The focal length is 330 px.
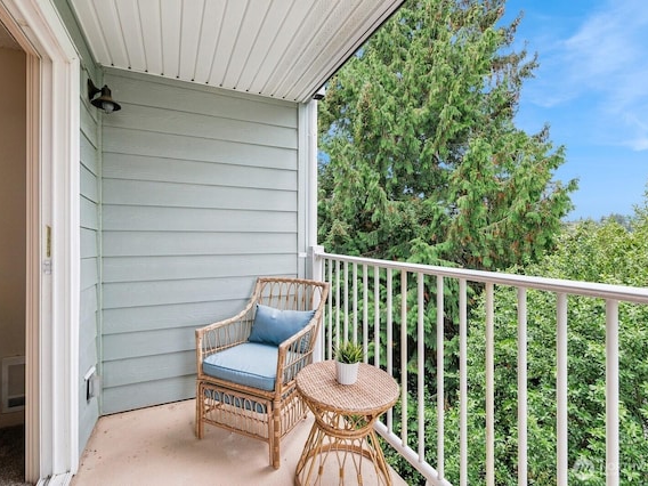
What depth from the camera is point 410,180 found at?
601 centimetres

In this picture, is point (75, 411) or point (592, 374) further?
point (592, 374)

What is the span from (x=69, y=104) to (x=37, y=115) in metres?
0.14

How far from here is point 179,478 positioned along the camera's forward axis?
161cm

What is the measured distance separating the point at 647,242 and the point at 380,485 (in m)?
5.86

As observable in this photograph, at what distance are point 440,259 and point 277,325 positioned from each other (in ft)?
13.2

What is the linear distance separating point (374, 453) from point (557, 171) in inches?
245

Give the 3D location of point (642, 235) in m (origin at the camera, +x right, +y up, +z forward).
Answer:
(4.95, 0.11, 5.26)

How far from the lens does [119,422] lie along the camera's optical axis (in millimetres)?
2067

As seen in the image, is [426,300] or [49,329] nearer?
[49,329]

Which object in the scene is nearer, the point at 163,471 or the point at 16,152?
the point at 163,471

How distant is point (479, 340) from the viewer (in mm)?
4761

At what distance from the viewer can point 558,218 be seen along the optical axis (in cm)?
566

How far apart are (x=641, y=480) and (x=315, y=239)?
403 centimetres

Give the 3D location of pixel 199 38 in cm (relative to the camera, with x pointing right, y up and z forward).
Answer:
(-70, 114, 181)

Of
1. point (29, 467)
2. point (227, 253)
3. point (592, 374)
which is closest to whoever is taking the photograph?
point (29, 467)

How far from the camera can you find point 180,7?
1.56 meters

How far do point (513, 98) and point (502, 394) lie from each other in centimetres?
521

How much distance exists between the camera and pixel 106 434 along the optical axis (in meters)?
1.94

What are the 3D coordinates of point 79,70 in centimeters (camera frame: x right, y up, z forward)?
(-125, 88, 164)

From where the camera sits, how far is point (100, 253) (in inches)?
82.2

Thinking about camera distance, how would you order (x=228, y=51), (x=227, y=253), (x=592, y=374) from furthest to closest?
(x=592, y=374), (x=227, y=253), (x=228, y=51)

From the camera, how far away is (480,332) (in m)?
4.86
